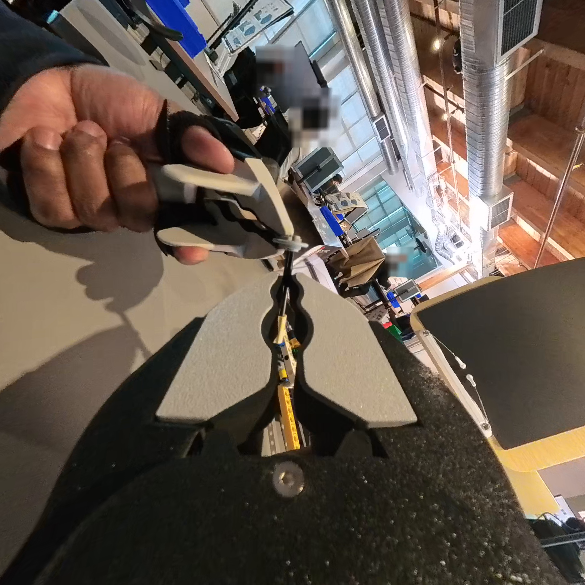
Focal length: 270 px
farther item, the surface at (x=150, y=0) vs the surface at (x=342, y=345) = The surface at (x=150, y=0).
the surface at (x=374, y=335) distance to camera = 9.0 centimeters.
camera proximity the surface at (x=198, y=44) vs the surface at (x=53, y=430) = The surface at (x=53, y=430).
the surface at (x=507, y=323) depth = 56.3 centimeters.
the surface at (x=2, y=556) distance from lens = 9.6 centimeters.
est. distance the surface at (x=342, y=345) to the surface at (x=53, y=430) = 14.3 centimeters.
